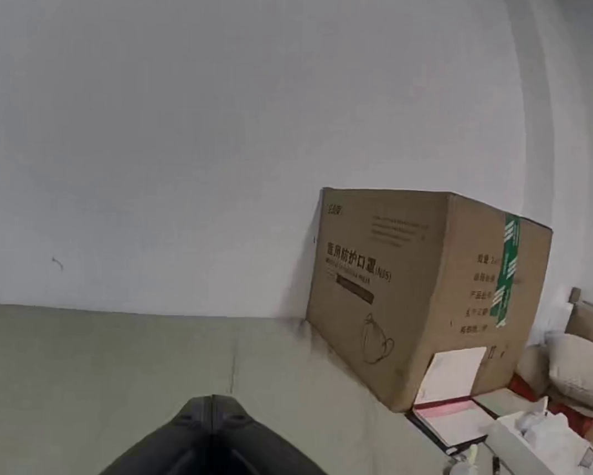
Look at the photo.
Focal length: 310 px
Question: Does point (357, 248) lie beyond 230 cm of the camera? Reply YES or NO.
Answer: NO

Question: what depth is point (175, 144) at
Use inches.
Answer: 37.5

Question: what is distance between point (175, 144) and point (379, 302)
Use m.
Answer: 0.777

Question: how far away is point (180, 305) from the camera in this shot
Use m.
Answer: 1.021

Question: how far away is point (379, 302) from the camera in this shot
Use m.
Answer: 0.797

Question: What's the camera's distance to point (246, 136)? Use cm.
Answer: 103.4

